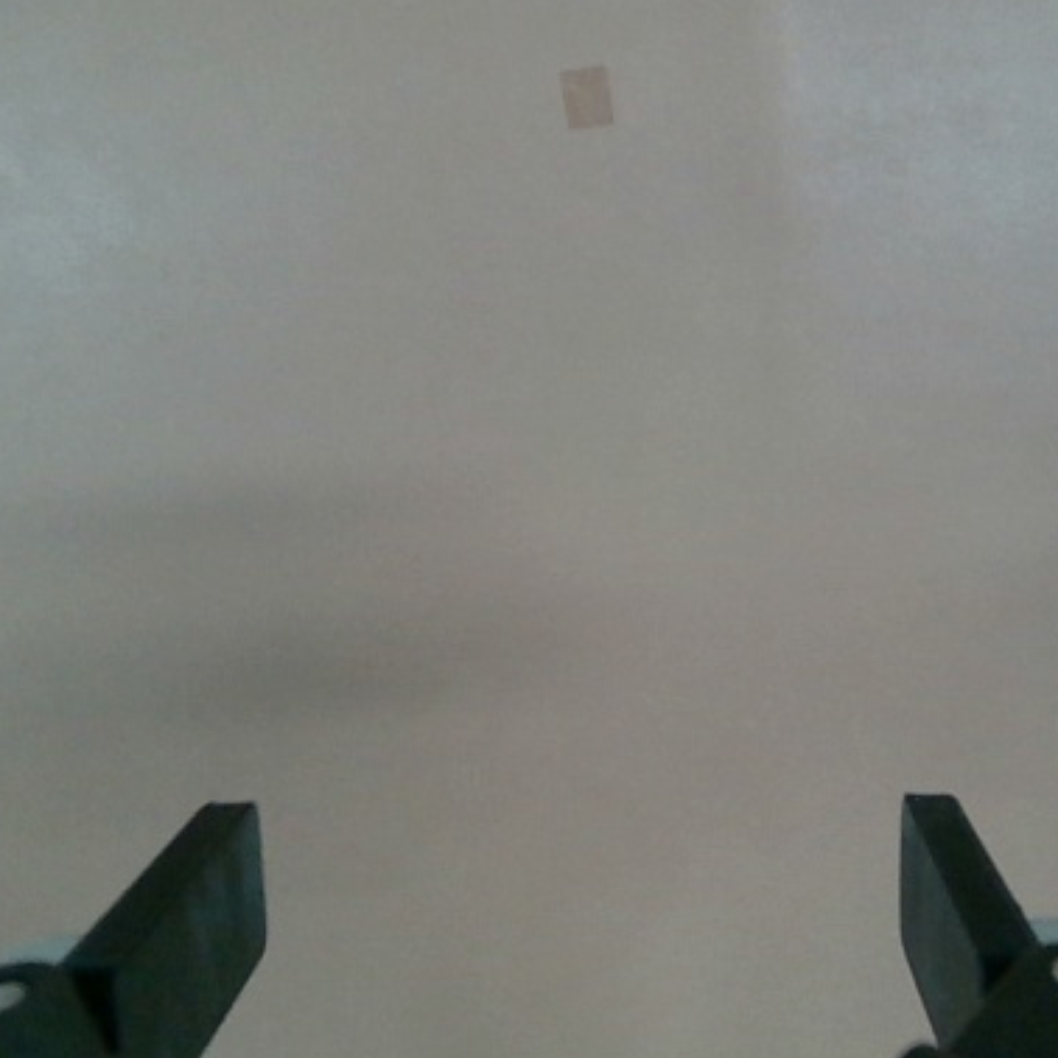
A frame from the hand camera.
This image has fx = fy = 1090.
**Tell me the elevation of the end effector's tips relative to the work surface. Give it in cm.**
40.8 cm

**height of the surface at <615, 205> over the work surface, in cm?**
0.0 cm

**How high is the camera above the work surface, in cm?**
56.5 cm

